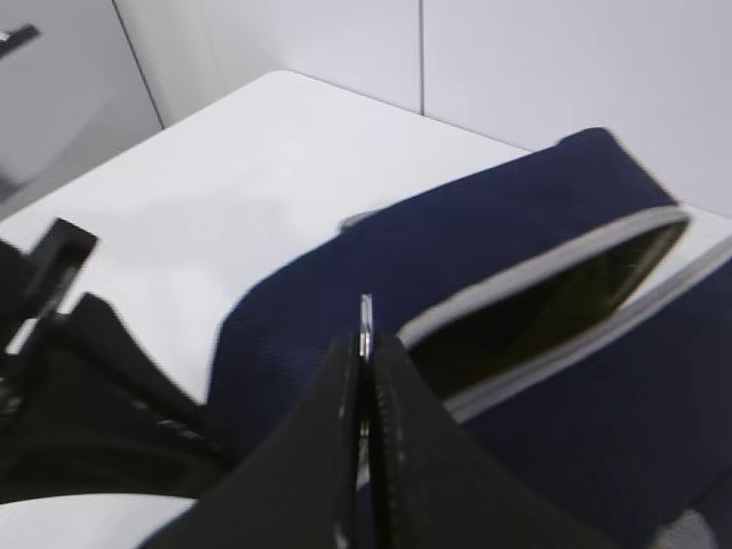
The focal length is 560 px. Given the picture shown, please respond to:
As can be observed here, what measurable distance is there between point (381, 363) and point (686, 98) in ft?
1.59

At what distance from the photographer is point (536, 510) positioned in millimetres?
62

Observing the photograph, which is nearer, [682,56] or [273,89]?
[682,56]

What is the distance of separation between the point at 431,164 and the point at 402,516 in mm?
563

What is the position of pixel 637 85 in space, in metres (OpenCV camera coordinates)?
(0.236, -0.148, 0.497)

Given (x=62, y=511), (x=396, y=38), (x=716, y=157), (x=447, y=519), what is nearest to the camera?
(x=447, y=519)

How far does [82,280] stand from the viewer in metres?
0.52

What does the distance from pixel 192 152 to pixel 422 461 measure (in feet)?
2.10

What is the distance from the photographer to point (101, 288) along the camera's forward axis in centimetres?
51.0

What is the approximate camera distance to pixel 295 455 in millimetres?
75

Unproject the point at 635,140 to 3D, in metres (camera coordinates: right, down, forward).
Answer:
(0.249, -0.106, 0.529)

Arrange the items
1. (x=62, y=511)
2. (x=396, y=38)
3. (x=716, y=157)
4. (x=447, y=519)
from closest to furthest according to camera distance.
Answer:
(x=447, y=519) → (x=62, y=511) → (x=716, y=157) → (x=396, y=38)

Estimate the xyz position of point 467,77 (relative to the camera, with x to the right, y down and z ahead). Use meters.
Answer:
(0.107, -0.192, 0.612)

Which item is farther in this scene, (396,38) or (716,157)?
(396,38)

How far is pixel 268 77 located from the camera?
78.1 cm

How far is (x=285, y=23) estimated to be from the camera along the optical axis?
74.5cm

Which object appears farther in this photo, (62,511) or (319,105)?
(319,105)

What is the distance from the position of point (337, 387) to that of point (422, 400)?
0.56 inches

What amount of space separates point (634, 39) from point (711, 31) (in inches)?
2.31

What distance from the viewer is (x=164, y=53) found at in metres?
0.98

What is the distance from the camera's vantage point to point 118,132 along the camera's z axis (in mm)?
1035

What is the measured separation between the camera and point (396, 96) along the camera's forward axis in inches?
27.51

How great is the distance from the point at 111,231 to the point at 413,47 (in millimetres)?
380
